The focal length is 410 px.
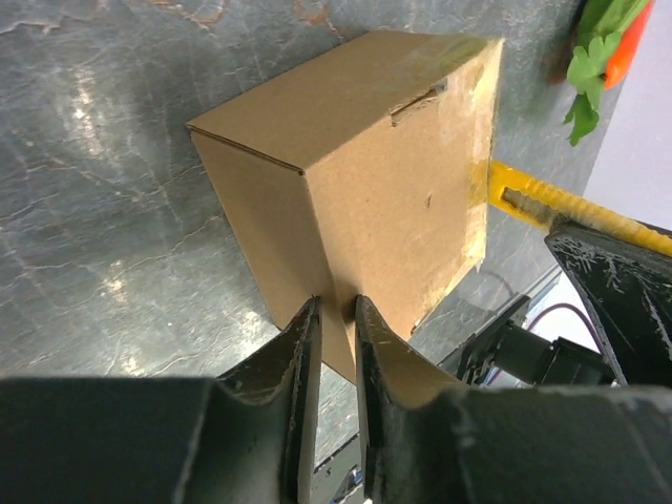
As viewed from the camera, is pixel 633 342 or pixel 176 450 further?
pixel 633 342

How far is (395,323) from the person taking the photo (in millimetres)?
174

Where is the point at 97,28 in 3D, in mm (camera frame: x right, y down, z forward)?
(-67, -61, 111)

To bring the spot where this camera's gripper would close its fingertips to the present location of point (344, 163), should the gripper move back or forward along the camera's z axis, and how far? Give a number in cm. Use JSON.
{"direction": "back", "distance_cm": 3.6}

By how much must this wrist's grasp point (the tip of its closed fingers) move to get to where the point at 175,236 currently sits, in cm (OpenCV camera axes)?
(-5.9, -2.5, 0.2)

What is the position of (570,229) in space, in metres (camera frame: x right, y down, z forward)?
(0.095, -0.010, 0.171)

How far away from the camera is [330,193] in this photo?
114mm

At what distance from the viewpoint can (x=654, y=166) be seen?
2.048ft

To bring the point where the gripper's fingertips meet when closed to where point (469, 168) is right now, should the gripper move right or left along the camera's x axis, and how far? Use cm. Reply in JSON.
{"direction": "right", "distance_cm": 5.5}

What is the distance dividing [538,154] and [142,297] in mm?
406

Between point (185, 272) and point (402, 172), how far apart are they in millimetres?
91

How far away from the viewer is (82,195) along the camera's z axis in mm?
123

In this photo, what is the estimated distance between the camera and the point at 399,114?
0.123 m

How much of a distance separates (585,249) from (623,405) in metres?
0.156

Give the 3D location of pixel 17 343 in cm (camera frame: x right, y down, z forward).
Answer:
(-10.0, 2.8, 12.5)

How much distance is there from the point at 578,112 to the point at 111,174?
1.290 ft

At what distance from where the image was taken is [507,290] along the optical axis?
535 millimetres

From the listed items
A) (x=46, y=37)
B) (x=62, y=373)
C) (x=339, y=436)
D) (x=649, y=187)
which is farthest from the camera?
(x=649, y=187)

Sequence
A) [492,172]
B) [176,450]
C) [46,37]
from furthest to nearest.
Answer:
[492,172], [46,37], [176,450]

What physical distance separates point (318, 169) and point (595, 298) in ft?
0.456

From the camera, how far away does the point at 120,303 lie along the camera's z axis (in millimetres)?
145

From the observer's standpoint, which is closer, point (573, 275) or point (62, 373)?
point (62, 373)

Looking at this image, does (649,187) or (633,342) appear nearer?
(633,342)

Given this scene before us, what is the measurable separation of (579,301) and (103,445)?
2.907ft

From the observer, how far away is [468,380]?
1.664 ft

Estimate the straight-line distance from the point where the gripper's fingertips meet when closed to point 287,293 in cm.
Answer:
2.8

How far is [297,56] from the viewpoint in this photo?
161 millimetres
